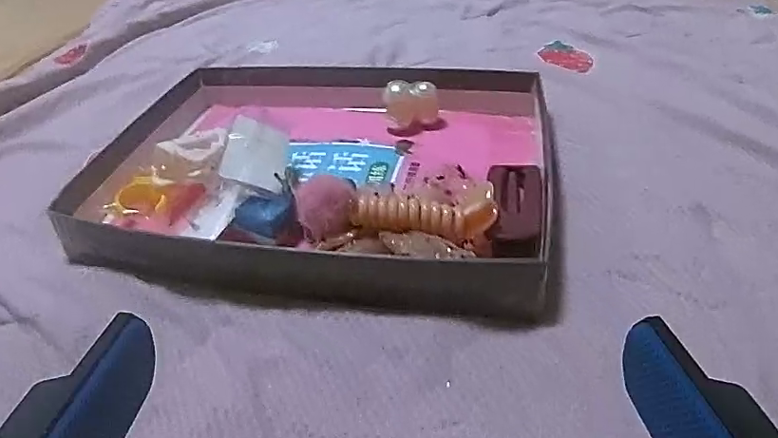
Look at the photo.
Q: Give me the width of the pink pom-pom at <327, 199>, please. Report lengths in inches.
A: 1.3
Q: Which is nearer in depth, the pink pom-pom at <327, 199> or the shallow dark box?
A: shallow dark box
